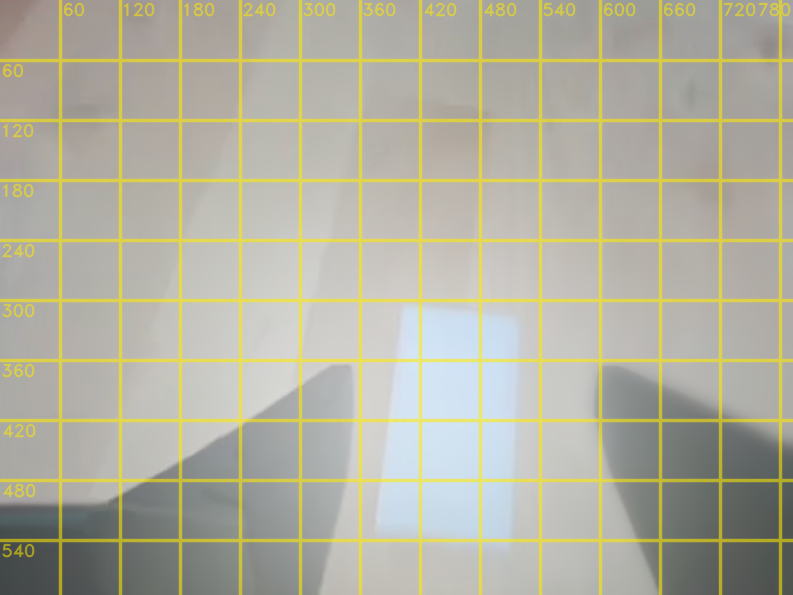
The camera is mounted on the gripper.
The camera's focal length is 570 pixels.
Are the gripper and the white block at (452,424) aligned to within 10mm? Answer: no
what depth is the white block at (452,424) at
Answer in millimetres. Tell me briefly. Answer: Close to 147mm.
